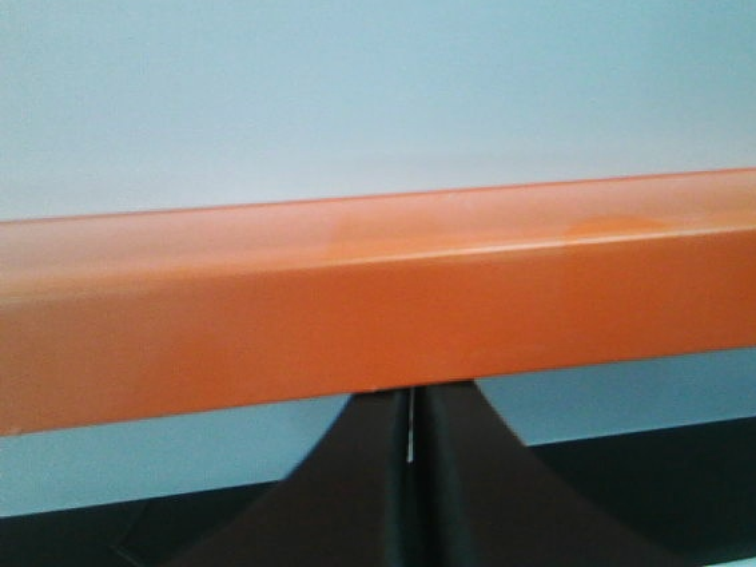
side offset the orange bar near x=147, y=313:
Left 4 centimeters
